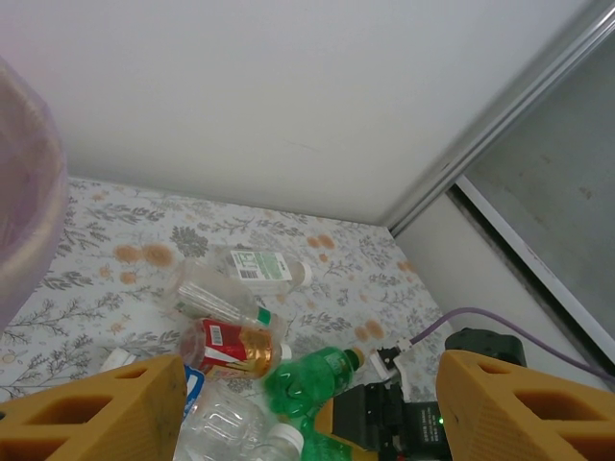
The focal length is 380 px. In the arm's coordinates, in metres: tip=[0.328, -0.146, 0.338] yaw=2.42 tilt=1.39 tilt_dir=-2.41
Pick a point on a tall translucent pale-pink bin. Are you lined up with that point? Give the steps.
Tall translucent pale-pink bin: pixel (33, 157)
Where the gripper would land if lowered straight down: below the picture
Offset right in the picture ~ -0.099 m
Offset up in the picture ~ 0.076 m
Picture right, in the arm's axes = (cos(yaw), sin(yaw)) = (cos(2.42), sin(2.42)) = (-0.751, 0.661)
Picture up, in the arm's axes = (-sin(yaw), cos(yaw)) = (-0.661, -0.751)
Move = offset right * picture right + offset up * picture up = -0.099 * (-0.751, 0.661) + 0.076 * (-0.661, -0.751) = (0.024, -0.123) m
Goal = tip + move = (0.328, -0.146) + (0.024, -0.123) = (0.352, -0.269) m
Length of the move = sqrt(0.024**2 + (-0.123)**2) = 0.125 m
Lined up (within 0.02 m)? 0.125 >= 0.02, so no
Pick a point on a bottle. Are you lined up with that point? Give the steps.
Bottle: pixel (300, 384)
Where the gripper would land if lowered straight down: below the picture
Offset right in the picture ~ 0.163 m
Offset up in the picture ~ 0.183 m
Picture right, in the arm's axes = (cos(yaw), sin(yaw)) = (cos(2.42), sin(2.42)) = (-0.751, 0.661)
Picture up, in the arm's axes = (-sin(yaw), cos(yaw)) = (-0.661, -0.751)
Move = offset right * picture right + offset up * picture up = 0.163 * (-0.751, 0.661) + 0.183 * (-0.661, -0.751) = (-0.243, -0.030) m
Goal = tip + move = (0.328, -0.146) + (-0.243, -0.030) = (0.085, -0.176) m
Length of the move = sqrt((-0.243)**2 + (-0.030)**2) = 0.245 m
Lined up (within 0.02 m)? 0.245 >= 0.02, so no
